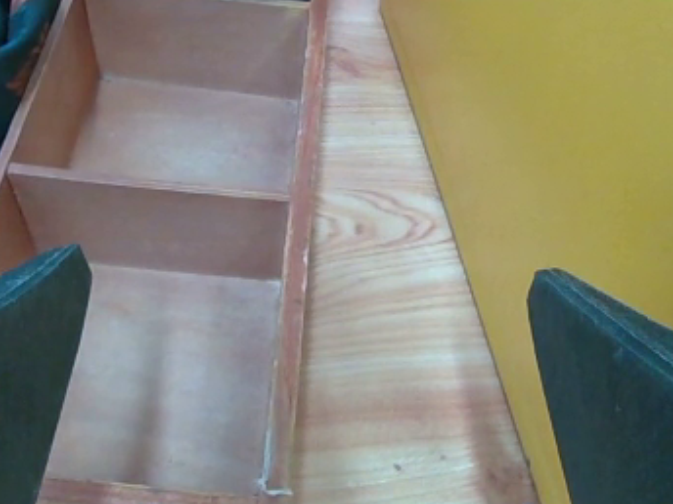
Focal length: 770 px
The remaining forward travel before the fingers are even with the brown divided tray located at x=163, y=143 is 109 millimetres.
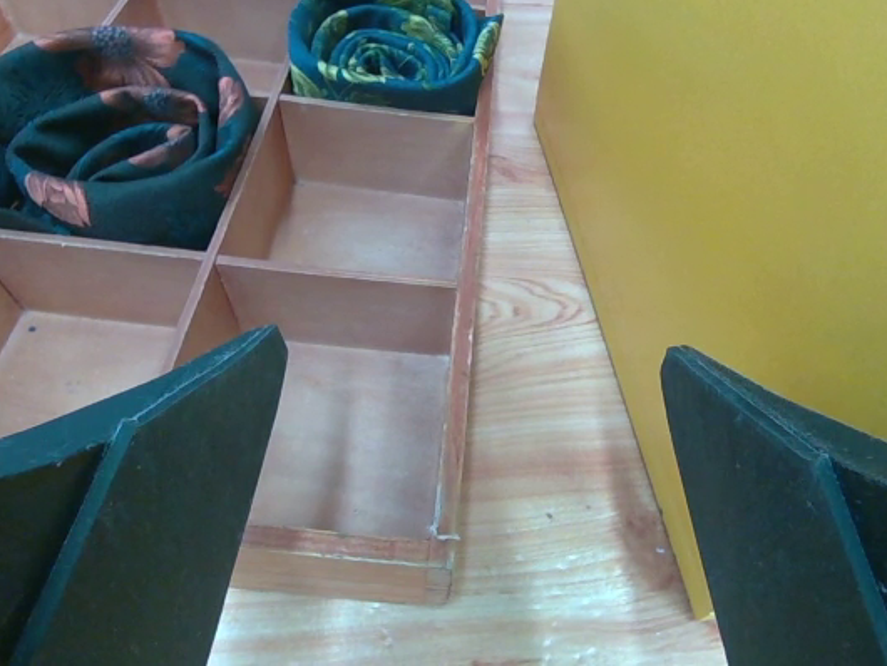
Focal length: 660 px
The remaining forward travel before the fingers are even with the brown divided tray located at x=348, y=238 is 109 millimetres.
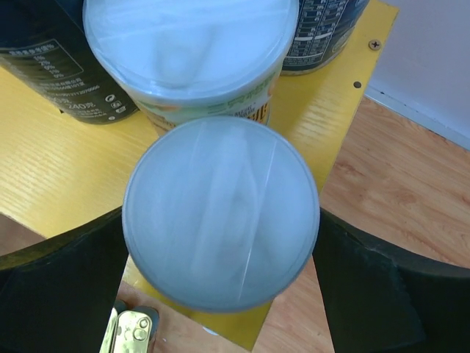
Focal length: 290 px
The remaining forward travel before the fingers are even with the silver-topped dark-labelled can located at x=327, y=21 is 57 millimetres.
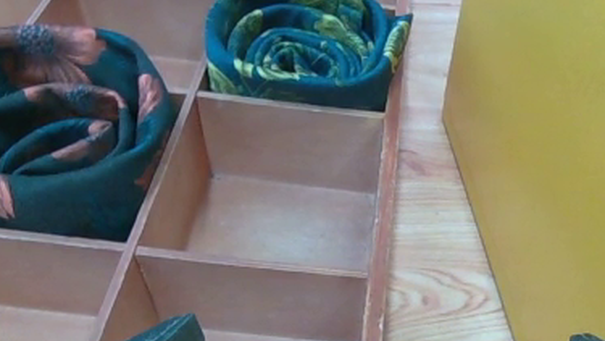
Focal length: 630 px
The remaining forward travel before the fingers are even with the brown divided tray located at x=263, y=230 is 109 millimetres.
